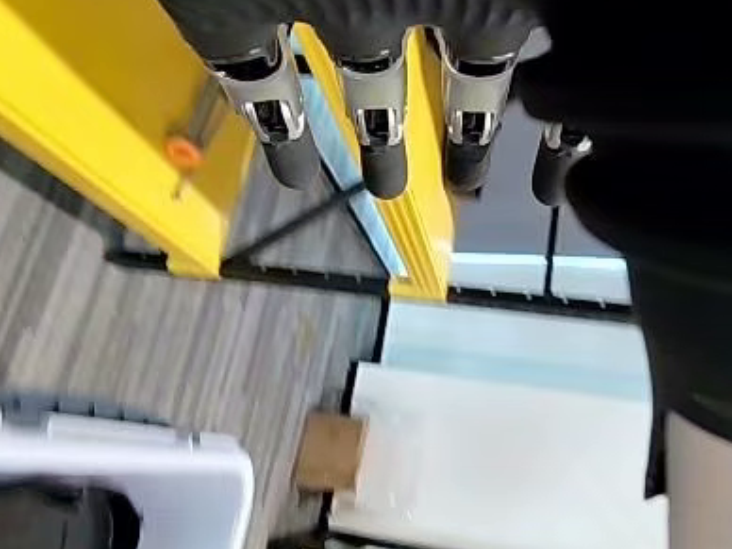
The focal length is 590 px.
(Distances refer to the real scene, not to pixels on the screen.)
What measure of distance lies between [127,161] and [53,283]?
0.731ft

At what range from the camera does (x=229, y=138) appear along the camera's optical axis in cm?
86.8

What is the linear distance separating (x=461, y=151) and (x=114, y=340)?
84.5 cm

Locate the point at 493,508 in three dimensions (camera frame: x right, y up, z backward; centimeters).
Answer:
(36.6, -67.2, -163.0)

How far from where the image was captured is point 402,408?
1788mm

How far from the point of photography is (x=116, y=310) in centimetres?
89.9

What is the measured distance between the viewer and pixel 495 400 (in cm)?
178.2

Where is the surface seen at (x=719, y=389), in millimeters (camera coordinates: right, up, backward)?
(36, -12, -58)

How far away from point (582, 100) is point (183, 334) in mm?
1055

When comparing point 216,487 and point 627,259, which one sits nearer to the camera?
point 627,259

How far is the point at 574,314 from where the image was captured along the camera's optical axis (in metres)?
0.775

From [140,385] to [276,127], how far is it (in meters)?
0.893

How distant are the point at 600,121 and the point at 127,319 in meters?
0.946

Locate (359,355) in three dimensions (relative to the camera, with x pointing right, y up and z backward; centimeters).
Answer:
(-1.9, -27.0, -193.6)

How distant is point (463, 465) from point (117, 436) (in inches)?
58.57

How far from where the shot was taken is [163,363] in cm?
100.2

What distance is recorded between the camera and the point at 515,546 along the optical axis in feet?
5.183

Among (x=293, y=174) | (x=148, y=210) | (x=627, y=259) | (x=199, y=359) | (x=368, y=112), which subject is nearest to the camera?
(x=627, y=259)

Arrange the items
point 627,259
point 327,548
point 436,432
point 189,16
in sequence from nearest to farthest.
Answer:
point 627,259 < point 189,16 < point 327,548 < point 436,432

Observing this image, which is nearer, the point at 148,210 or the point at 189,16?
the point at 189,16

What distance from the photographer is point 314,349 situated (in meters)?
1.576

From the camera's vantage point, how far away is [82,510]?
39.6 centimetres

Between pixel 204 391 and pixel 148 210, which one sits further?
pixel 204 391
